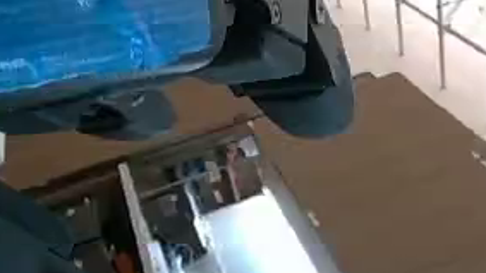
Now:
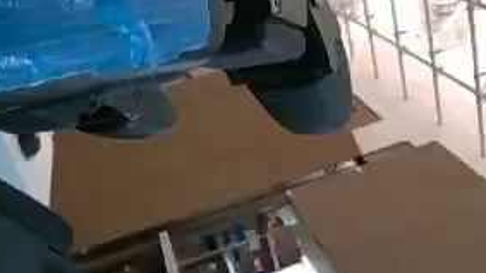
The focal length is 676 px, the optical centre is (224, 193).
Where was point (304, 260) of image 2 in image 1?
[265, 191]
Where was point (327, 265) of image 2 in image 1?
[288, 196]
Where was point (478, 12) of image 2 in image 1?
out of view
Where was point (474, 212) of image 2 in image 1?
[434, 143]
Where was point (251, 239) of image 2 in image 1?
[211, 171]
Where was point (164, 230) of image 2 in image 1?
[123, 162]
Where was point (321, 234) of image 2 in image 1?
[284, 166]
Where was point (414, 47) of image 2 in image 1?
out of view
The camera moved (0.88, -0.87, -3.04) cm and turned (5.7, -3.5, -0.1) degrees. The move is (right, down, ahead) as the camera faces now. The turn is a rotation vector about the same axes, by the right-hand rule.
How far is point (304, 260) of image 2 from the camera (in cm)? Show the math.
Match in image 1: (265, 191)
Lens distortion: small
With the camera's turn undone = (265, 191) rotated by (-5.7, 3.5, 0.1) degrees = (307, 259)
Shift in x = 307 - 304 = 3 px, too small to triangulate
Depth ≈ 360.2 cm
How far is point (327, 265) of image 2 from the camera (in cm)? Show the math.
Match in image 1: (288, 196)
Lens distortion: small
With the camera's turn undone = (288, 196) rotated by (-5.7, 3.5, 0.1) degrees = (330, 264)
Shift in x = 330 - 327 = 3 px, too small to triangulate
Depth ≈ 313.1 cm
